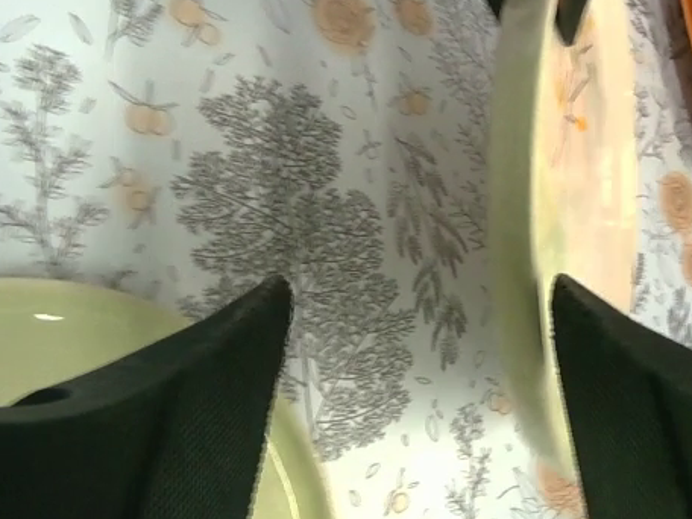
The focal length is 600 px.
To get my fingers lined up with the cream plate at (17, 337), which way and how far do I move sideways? Close to 0.122 m left.
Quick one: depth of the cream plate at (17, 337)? 0.179 m, roughly.
